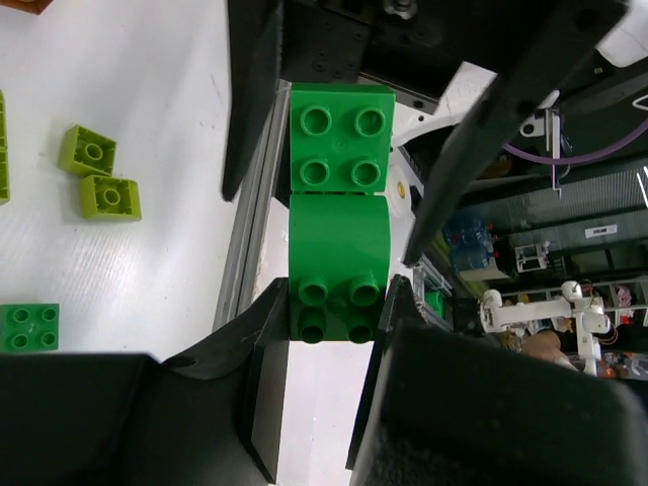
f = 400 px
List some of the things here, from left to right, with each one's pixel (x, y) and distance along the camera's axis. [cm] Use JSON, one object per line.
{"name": "lime green toy block", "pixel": [4, 174], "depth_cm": 23.8}
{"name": "lime green toy block", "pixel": [102, 197], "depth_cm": 30.9}
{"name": "lime green toy block", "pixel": [340, 135], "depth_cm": 12.3}

